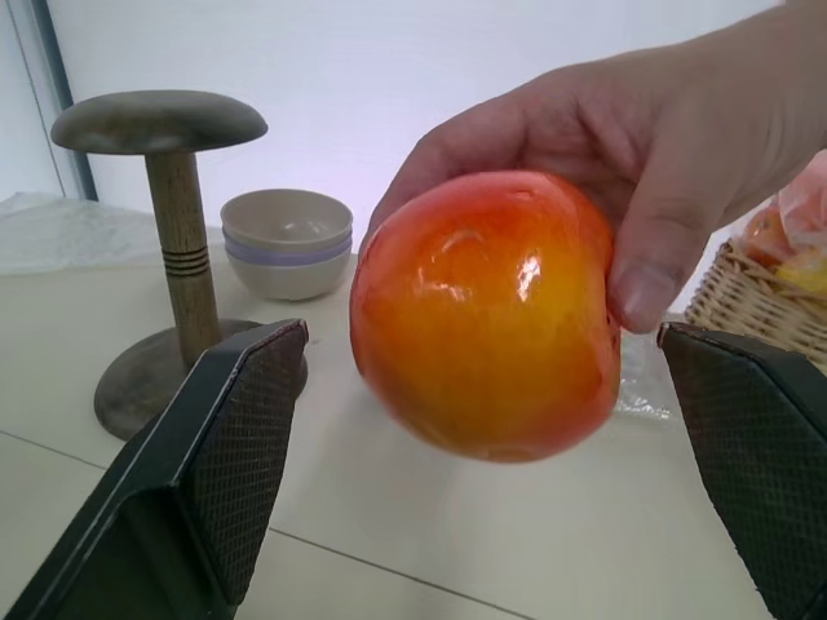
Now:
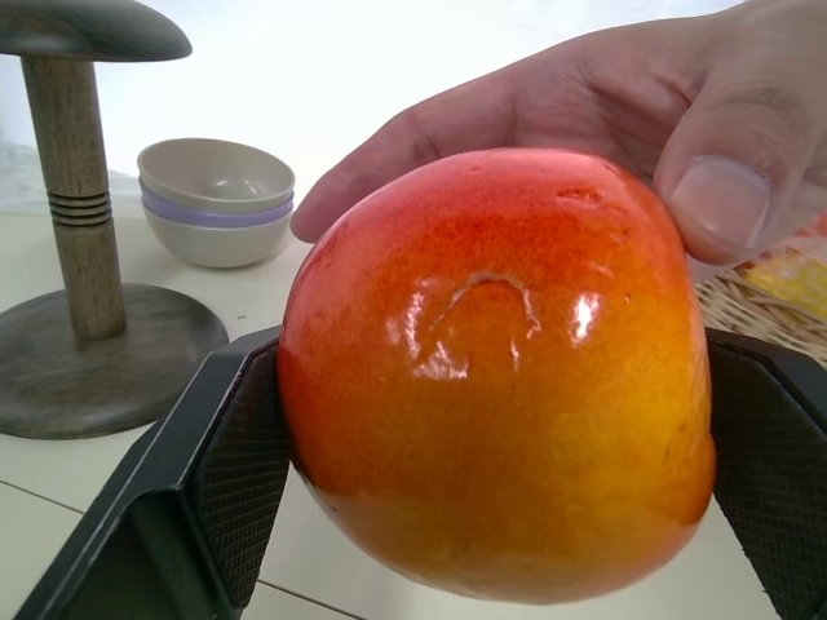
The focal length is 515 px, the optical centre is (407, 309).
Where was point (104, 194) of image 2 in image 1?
[203, 248]
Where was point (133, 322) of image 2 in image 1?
hidden
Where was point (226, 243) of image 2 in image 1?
[297, 278]
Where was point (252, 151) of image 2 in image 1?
[313, 197]
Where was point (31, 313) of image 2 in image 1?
[147, 348]
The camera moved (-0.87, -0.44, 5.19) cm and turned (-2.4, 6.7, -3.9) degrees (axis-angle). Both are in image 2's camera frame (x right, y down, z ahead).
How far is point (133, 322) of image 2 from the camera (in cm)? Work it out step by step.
In image 1: hidden, so can't triangulate
Depth ≈ 36.5 cm
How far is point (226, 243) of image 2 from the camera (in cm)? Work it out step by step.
In image 1: (297, 278)
Lens distortion: small
Without the rotation = (297, 278) rotated by (2.4, -6.7, 3.9) degrees = (235, 245)
Shift in x = 235 − 226 = 9 px, too small to triangulate
Depth ≈ 43.3 cm
